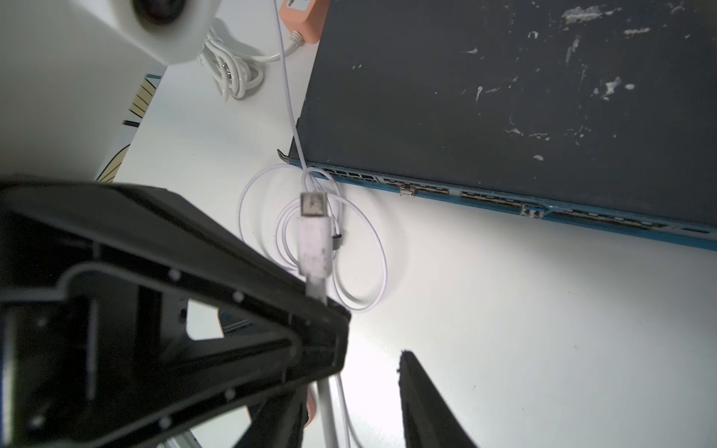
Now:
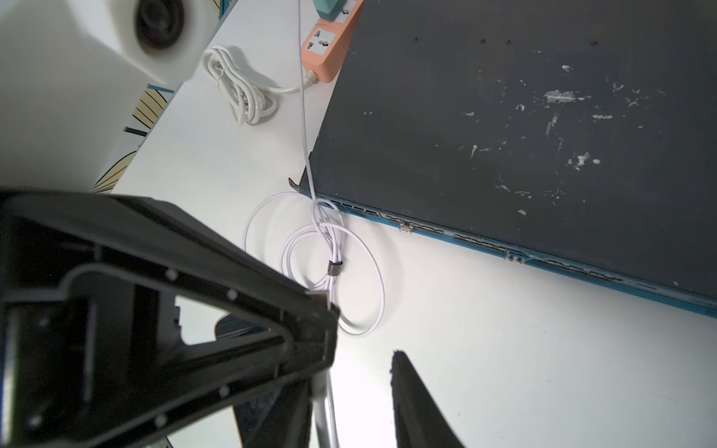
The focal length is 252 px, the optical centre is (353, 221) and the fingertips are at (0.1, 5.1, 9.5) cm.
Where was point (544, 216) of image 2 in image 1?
[566, 159]
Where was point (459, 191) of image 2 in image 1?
[464, 141]
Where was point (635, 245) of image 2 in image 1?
[682, 181]
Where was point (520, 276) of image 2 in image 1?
[538, 233]
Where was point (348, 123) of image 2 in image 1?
[335, 80]
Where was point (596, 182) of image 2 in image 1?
[630, 112]
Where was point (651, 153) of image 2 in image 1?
[703, 67]
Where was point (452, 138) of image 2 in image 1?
[452, 83]
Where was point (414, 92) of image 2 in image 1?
[407, 35]
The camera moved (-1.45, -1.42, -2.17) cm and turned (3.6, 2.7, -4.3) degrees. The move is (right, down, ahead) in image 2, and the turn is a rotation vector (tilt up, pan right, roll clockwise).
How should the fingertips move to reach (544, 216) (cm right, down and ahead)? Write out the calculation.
In image 1: (566, 159)
Lens distortion: small, but non-square pixels can throw off triangulation
Estimated depth ~ 20.5 cm
Right of the camera = (x - centre x) * depth / focal length = (544 - 353) * 20.5 / 252 = 15.5 cm
Down from the camera = (y - centre y) * depth / focal length = (216 - 221) * 20.5 / 252 = -0.4 cm
Offset = (right, down, depth) - fingertips = (15.5, -0.4, 20.5) - (0.1, 5.1, 9.5) = (15.4, -5.5, 11.0) cm
If I closed now, would that point be between the fingertips? no
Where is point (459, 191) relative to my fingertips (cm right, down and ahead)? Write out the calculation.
In image 1: (464, 141)
Lens distortion: small, but non-square pixels can throw off triangulation
Estimated depth ~ 22.9 cm
Right of the camera = (x - centre x) * depth / focal length = (459 - 353) * 22.9 / 252 = 9.6 cm
Down from the camera = (y - centre y) * depth / focal length = (191 - 221) * 22.9 / 252 = -2.7 cm
Offset = (right, down, depth) - fingertips = (9.6, -2.7, 22.9) - (0.1, 5.1, 9.5) = (9.5, -7.8, 13.4) cm
If I closed now, would that point be between the fingertips? no
